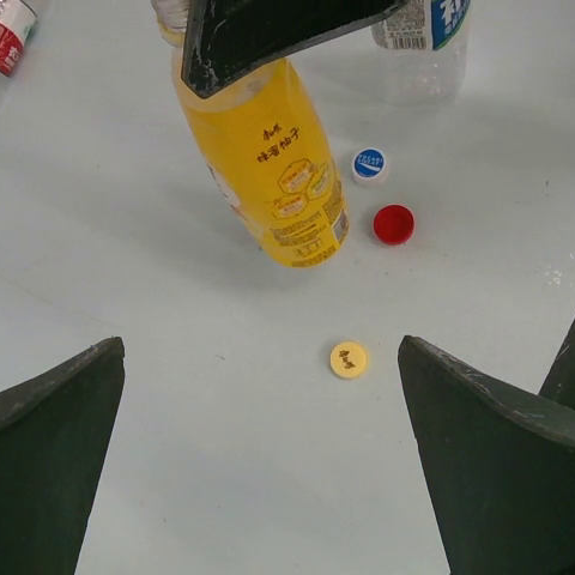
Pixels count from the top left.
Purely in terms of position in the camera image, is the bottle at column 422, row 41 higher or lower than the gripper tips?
higher

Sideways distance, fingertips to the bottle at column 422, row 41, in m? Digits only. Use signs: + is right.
+0.108

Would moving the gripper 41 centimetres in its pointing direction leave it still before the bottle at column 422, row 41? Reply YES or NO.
NO

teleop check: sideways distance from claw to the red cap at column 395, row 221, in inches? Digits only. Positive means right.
+4.2

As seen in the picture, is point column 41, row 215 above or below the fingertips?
above

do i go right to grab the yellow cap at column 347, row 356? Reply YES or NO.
YES

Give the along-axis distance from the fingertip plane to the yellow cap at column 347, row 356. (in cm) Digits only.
11.7

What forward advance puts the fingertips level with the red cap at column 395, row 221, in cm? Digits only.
20.6

